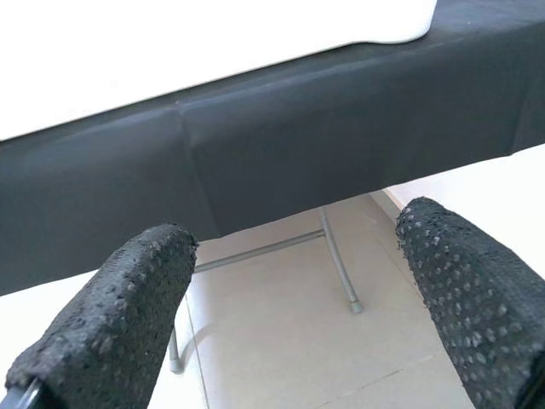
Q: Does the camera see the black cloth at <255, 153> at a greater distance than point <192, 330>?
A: no
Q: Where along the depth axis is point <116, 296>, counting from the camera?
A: 6.2 cm
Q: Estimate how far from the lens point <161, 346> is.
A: 7.6 cm
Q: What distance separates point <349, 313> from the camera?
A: 83.6 cm
